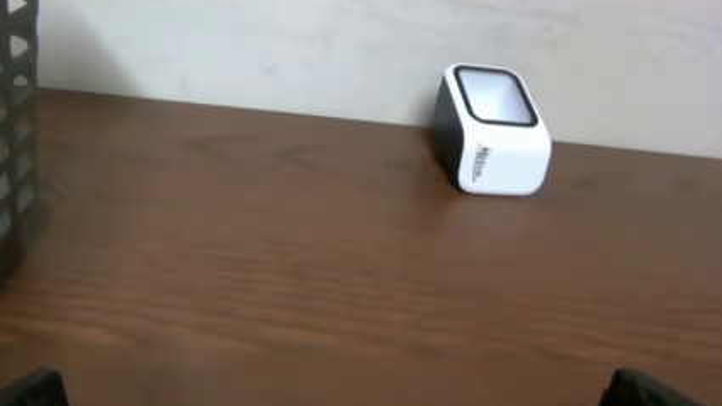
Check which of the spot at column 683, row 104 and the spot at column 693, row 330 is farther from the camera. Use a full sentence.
Ranking the spot at column 683, row 104 and the spot at column 693, row 330 by depth, the farther comes out as the spot at column 683, row 104.
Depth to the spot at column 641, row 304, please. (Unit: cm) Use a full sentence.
The spot at column 641, row 304 is at a depth of 42.9 centimeters.
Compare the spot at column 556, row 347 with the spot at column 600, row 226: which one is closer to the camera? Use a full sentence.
The spot at column 556, row 347 and the spot at column 600, row 226 differ in depth, and the closer of them is the spot at column 556, row 347.
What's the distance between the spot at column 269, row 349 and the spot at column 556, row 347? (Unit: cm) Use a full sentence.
The spot at column 269, row 349 and the spot at column 556, row 347 are 18.9 centimeters apart.
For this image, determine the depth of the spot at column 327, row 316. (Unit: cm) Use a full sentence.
The photo places the spot at column 327, row 316 at a depth of 34.9 centimeters.
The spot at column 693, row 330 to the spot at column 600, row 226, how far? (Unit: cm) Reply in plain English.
Straight-line distance, the spot at column 693, row 330 to the spot at column 600, row 226: 13.0 centimeters.
